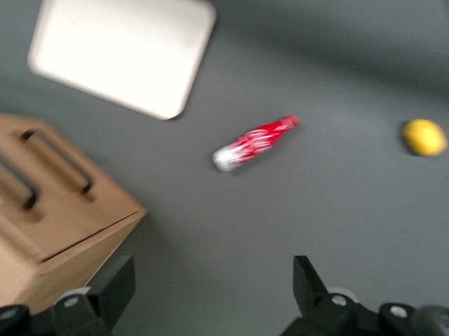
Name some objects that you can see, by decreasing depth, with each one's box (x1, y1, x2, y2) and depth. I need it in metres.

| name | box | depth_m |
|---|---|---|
| white tray | [28, 0, 215, 120] | 0.614 |
| red bottle | [213, 115, 300, 172] | 0.577 |
| yellow ball | [402, 119, 448, 155] | 0.564 |
| wooden box | [0, 113, 146, 313] | 0.421 |

